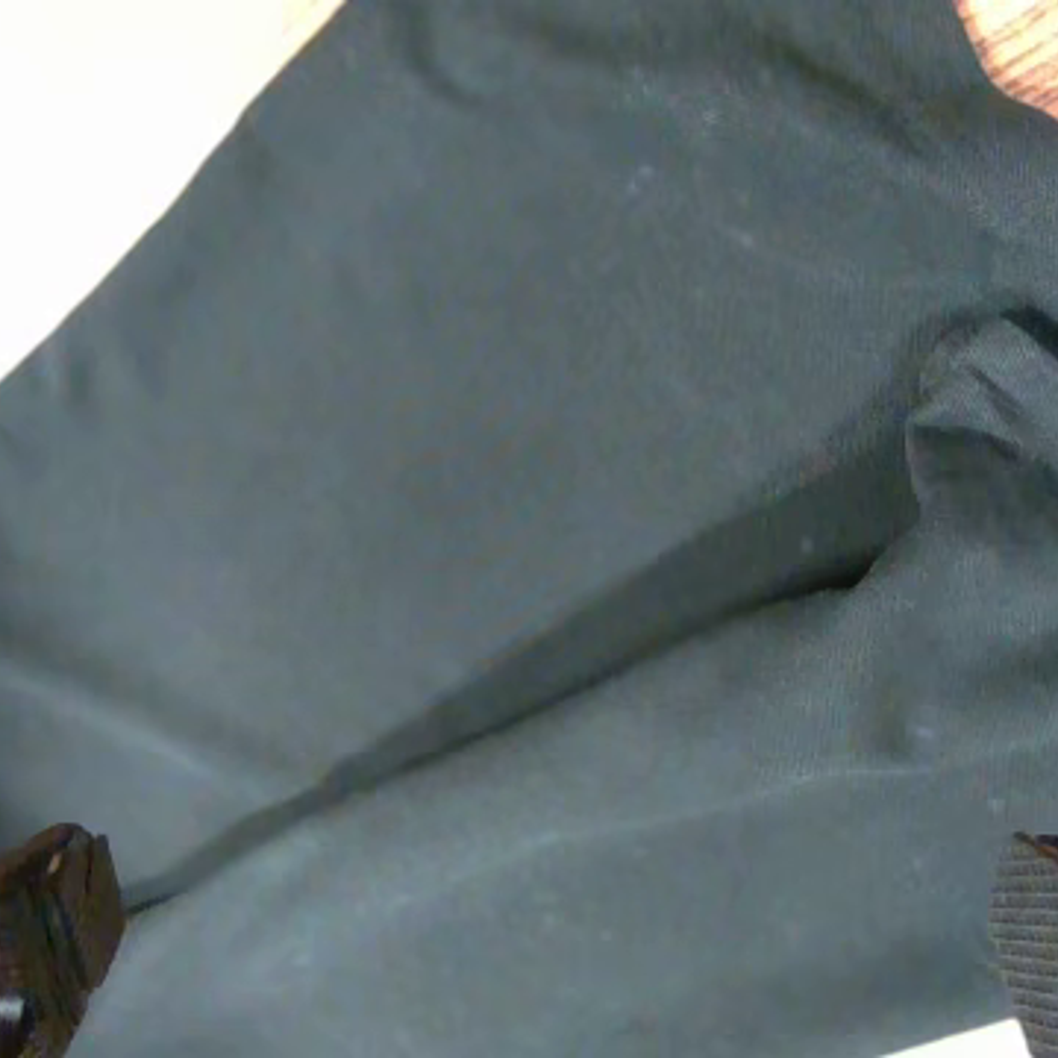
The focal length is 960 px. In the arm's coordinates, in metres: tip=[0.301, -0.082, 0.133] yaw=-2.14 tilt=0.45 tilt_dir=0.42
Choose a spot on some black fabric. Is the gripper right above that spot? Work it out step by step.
Black fabric: at (639, 518)
Where the gripper would land: (784, 568)
Error right in the image ~ -0.037 m
Error up in the image ~ 0.010 m
Image right, in the arm's axes = (cos(yaw), sin(yaw)) = (cos(-2.14), sin(-2.14)) = (-0.539, -0.842)
Image up, in the arm's axes = (-sin(yaw), cos(yaw)) = (0.842, -0.539)
Move = error right * image right + error up * image up = -0.037 * (-0.539, -0.842) + 0.010 * (0.842, -0.539) = (0.028, 0.026) m
Goal = tip + move = (0.301, -0.082) + (0.028, 0.026) = (0.329, -0.056) m
Length of the move = sqrt(0.028**2 + 0.026**2) = 0.038 m
Lined up (within 0.02 m)? 0.038 >= 0.02, so no
